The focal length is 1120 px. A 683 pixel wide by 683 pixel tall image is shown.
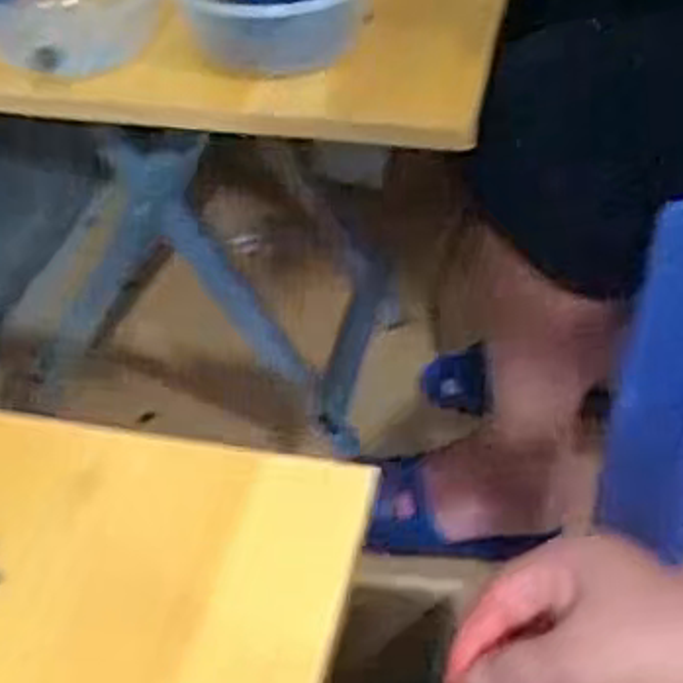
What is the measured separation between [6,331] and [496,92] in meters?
0.600

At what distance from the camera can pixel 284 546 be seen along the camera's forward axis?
16.22 inches

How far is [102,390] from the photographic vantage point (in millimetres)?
1079

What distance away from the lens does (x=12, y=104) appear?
0.663 m

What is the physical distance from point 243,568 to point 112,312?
30.21 inches

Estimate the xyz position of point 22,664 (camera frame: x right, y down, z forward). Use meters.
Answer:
(-0.110, 0.112, 0.384)

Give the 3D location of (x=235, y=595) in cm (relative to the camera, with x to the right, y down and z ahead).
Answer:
(-3.8, 9.2, 40.1)

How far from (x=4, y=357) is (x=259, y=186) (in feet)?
1.025

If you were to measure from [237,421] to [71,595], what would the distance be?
0.698m

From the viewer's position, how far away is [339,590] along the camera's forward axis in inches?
15.89

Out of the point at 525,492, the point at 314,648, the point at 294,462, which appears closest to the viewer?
the point at 314,648

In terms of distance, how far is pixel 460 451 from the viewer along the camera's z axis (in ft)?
3.150

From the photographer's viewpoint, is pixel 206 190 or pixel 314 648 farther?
pixel 206 190

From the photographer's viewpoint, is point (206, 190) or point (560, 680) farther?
point (206, 190)

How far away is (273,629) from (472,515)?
0.587m

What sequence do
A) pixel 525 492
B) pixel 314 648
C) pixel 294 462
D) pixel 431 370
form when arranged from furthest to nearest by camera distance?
pixel 431 370 > pixel 525 492 > pixel 294 462 > pixel 314 648

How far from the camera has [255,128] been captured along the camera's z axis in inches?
25.53

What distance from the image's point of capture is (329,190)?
3.899 feet

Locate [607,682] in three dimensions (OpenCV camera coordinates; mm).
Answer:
(93, 119, 393)

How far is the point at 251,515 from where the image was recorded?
1.377 ft

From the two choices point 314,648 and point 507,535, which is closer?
point 314,648

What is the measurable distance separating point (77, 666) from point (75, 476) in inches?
3.03

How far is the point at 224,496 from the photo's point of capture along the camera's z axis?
1.395 feet
